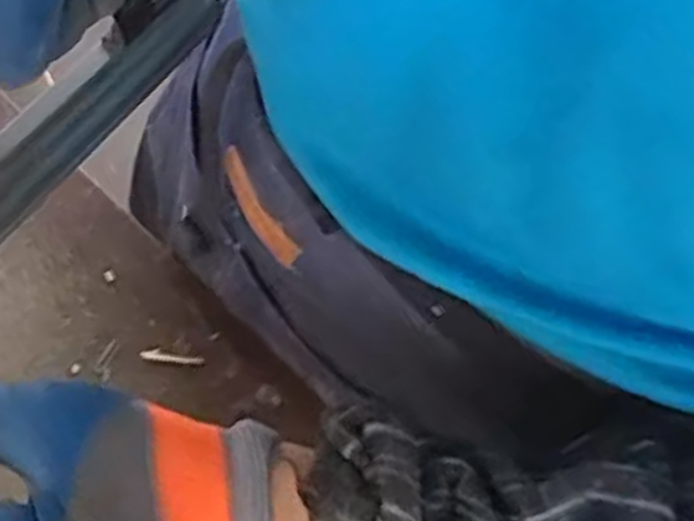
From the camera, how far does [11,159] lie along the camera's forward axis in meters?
0.307

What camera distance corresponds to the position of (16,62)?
0.244 m

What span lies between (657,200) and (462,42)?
7.0 cm

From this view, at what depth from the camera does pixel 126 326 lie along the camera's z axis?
22.01 inches

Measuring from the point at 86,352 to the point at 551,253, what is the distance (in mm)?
321

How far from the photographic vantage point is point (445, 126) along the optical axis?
12.36 inches

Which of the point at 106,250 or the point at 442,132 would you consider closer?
the point at 442,132

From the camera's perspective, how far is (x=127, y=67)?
0.348 meters

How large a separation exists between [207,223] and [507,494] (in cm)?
19.3

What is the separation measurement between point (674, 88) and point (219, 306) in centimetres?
38.2

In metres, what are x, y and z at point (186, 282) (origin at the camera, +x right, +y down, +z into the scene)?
(-0.103, 0.014, 0.581)

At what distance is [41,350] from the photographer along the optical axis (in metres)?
0.539

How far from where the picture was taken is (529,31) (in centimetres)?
26.5

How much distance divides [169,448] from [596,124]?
0.177 meters

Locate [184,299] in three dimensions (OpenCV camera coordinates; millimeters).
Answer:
(-103, 24, 576)

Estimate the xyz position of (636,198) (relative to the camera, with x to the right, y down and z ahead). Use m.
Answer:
(0.074, -0.018, 0.275)

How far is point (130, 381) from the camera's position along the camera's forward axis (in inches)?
21.46

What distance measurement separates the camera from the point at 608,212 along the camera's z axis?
0.939 feet

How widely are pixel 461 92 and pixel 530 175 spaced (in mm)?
33
